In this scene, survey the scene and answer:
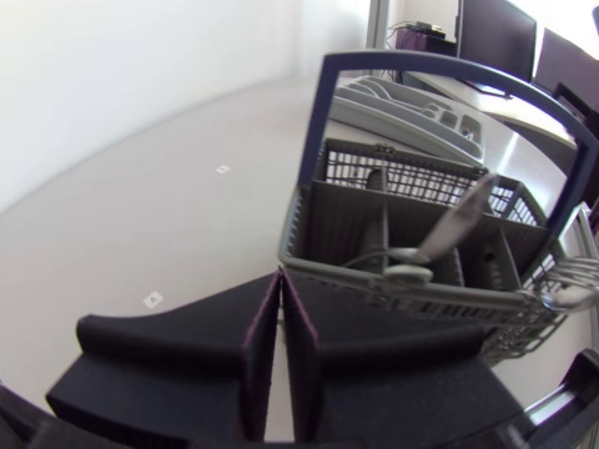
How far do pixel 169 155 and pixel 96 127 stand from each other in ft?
0.62

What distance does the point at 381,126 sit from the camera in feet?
1.67

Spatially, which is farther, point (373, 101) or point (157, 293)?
point (373, 101)

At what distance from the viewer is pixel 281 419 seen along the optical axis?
0.18 m

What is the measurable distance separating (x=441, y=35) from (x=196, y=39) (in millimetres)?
1226

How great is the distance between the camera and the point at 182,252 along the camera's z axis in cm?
29.1

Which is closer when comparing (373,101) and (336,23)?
(373,101)

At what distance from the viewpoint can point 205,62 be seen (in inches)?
22.97

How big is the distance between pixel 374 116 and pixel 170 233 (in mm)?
416

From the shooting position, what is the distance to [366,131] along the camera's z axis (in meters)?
0.54

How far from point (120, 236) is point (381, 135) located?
48.7cm

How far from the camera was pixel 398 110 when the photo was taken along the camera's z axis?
53.7 cm

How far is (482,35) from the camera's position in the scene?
88.7 centimetres

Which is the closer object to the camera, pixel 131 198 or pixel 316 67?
pixel 131 198

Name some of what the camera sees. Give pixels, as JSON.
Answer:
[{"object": "basket", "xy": [417, 237]}, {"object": "spoon", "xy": [451, 225]}]

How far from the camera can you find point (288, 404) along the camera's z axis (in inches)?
7.35

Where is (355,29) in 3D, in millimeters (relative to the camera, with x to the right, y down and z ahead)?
(285, -928, 1107)

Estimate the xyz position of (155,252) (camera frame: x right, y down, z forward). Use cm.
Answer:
(-16.0, 3.4, 28.6)
